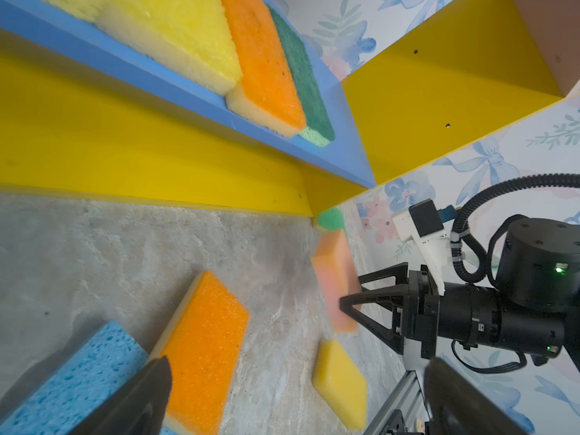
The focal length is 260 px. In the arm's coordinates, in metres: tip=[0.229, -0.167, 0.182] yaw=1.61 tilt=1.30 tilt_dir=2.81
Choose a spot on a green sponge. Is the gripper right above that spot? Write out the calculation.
Green sponge: pixel (320, 132)
Going straight down, the gripper lands at: (89, 405)
Gap right in the picture ≈ 0.054 m
Gap up in the picture ≈ 0.201 m
Picture right, in the arm's axes = (cos(yaw), sin(yaw)) = (cos(1.61), sin(1.61)) = (-0.039, 0.999)
Picture up, in the arm's axes = (-sin(yaw), cos(yaw)) = (-0.999, -0.039)
Move = gap right × picture right + gap up × picture up = 0.054 × (-0.039, 0.999) + 0.201 × (-0.999, -0.039) = (-0.203, 0.046) m
Goal = tip + move = (0.229, -0.167) + (-0.203, 0.046) = (0.026, -0.121) m
Length of the move = √((-0.203)² + 0.046²) = 0.208 m
Lined up (within 0.02 m)? 0.208 ≥ 0.02, so no
